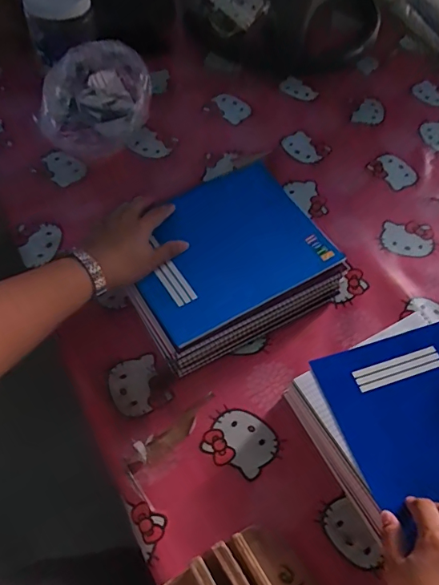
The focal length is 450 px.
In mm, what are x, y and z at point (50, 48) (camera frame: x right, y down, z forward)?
(-263, -376, 762)

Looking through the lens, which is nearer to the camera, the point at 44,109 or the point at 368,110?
the point at 44,109

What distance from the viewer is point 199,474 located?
0.481 m

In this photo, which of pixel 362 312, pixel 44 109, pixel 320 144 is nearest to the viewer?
pixel 362 312

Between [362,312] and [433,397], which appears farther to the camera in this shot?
[362,312]

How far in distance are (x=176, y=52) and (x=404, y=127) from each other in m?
0.436

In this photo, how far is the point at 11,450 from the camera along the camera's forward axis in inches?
18.97

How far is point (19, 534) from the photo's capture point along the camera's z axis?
1.594ft

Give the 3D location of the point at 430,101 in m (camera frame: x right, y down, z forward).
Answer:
(0.392, -0.348, 0.874)

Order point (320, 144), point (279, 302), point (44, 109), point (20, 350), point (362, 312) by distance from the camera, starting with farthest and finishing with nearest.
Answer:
point (320, 144), point (44, 109), point (362, 312), point (279, 302), point (20, 350)

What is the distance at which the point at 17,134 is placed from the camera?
78.9 centimetres

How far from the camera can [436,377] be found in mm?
506

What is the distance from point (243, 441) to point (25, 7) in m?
0.697

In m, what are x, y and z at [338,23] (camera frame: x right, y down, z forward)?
(0.232, -0.513, 0.937)

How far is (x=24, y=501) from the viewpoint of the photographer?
491 millimetres

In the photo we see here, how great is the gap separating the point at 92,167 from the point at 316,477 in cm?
56.6

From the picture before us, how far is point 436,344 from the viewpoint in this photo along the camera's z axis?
0.524 metres

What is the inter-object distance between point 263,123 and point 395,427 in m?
0.570

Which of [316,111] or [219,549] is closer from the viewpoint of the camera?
[219,549]

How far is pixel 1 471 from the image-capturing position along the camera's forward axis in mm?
478

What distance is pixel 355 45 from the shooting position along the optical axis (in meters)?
0.929

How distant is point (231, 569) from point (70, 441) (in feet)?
0.865

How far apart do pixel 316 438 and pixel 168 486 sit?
0.171 m
